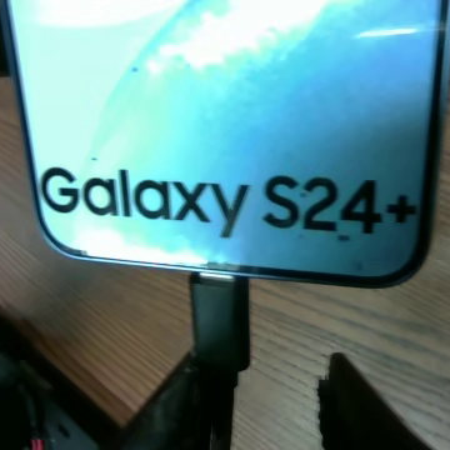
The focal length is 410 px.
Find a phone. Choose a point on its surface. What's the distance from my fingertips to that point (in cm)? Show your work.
Where the fingertips would meet: at (275, 372), depth: about 9.5 cm
Phone: at (234, 118), depth: about 6.4 cm
Forward = object depth - fingertip depth = 6.4 - 9.5 = -3.1 cm
Right of the fingertips: about -0.6 cm
Down from the fingertips: about -5.1 cm
Total distance = sqrt(forward^2 + right^2 + down^2) = sqrt((-3.1)^2 + (-0.6)^2 + (-5.1)^2) = 6.0 cm
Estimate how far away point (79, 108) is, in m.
0.07
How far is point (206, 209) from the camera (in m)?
0.07
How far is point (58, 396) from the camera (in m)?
0.34
